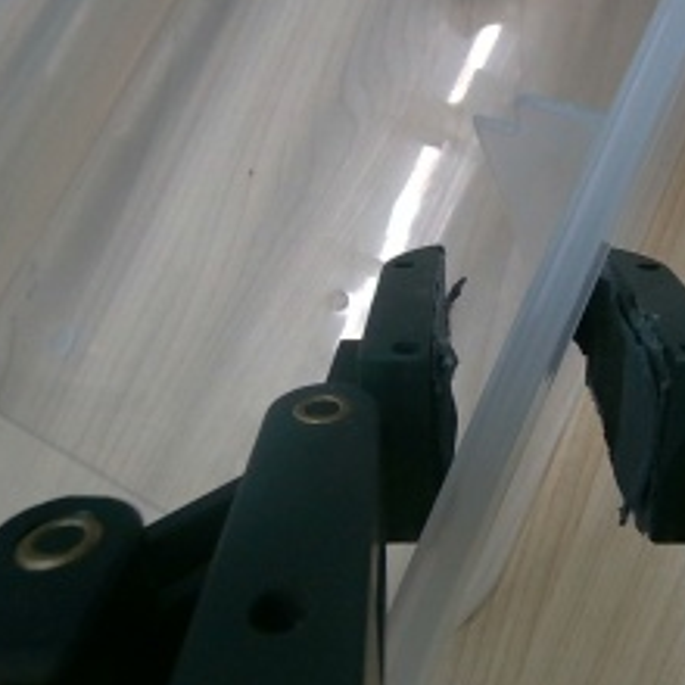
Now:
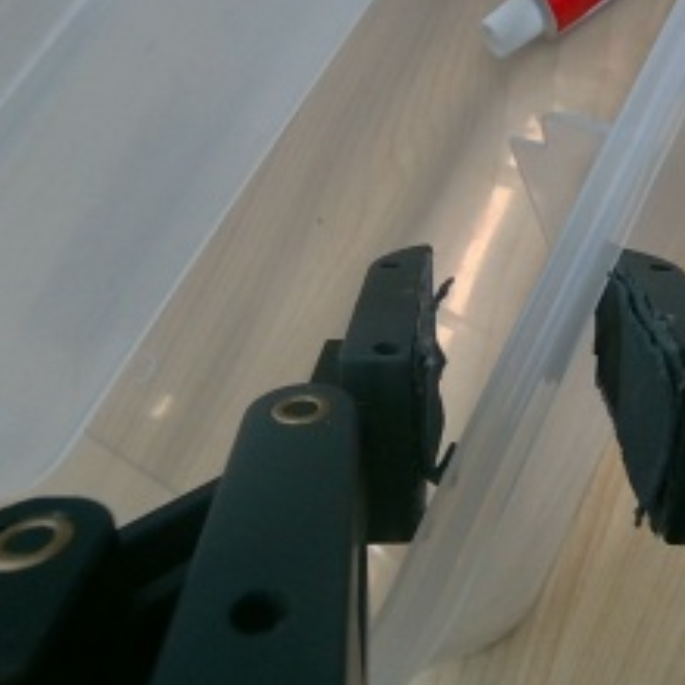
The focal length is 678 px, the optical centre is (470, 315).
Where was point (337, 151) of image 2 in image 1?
[278, 94]
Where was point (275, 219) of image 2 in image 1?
[210, 173]
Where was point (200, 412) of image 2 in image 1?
[137, 392]
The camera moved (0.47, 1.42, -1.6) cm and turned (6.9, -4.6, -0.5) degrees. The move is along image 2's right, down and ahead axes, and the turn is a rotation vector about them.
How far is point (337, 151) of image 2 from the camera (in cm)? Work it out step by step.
Match in image 1: (278, 94)
Lens distortion: small
Without the rotation = (278, 94) rotated by (-6.9, 4.6, 0.5) degrees = (342, 183)
Parallax in y = 183 - 151 = 32 px
Pixels from centre = 183 - 315 = -132 px
Depth = (focal length * move down - pixels from centre * move ahead) / parallax = (678 * 1.42 - (-132) * (-1.6)) / 32 = (962.76 - 211.2) / 32 = 751.56 / 32 = 23.5 cm
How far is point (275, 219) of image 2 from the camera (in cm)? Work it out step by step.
Match in image 1: (210, 173)
Lens distortion: small
Without the rotation = (210, 173) rotated by (-6.9, 4.6, 0.5) degrees = (276, 257)
Parallax in y = 257 - 219 = 38 px
Pixels from centre = 257 - 315 = -58 px
Depth = (focal length * move down - pixels from centre * move ahead) / parallax = (678 * 1.42 - (-58) * (-1.6)) / 38 = (962.76 - 92.8) / 38 = 869.96 / 38 = 22.9 cm
